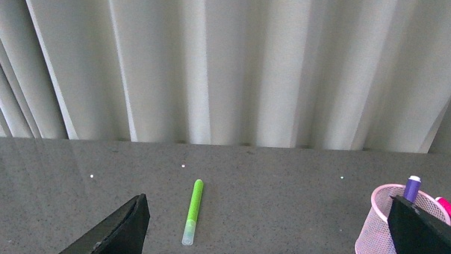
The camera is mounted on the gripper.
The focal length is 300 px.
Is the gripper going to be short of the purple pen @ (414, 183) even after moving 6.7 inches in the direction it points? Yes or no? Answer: yes
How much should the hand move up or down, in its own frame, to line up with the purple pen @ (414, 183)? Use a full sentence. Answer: For the arm to point straight at the purple pen @ (414, 183), its up/down shift in the end effector's frame is 6.6 inches down.
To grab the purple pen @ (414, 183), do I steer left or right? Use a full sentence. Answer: Measured against the claw, the purple pen @ (414, 183) lies right.
